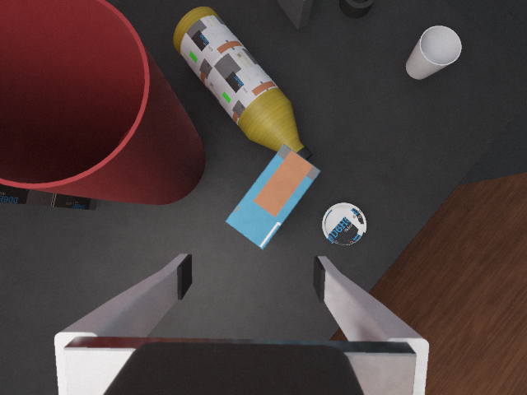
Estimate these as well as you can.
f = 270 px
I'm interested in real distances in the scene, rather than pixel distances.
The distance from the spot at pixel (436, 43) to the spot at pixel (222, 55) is 29.0 centimeters.
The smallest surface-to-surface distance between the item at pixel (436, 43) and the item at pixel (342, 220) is 20.3 centimeters.
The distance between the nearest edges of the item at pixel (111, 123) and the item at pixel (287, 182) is 7.1 centimeters.
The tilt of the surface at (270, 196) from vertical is 90°.
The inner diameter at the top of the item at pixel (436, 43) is 5.1 centimeters.
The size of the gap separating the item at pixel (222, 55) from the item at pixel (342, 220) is 6.8 centimeters.
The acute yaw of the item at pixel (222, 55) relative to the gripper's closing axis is 50°.
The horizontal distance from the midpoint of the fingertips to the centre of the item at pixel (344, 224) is 11.9 centimeters.
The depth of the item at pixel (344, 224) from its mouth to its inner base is 0.9 centimeters.
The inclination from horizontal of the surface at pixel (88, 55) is 89°.
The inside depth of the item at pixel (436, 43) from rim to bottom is 4.1 centimeters.
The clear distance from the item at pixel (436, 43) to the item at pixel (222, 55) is 17.7 centimeters.
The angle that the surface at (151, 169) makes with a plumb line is 0°.
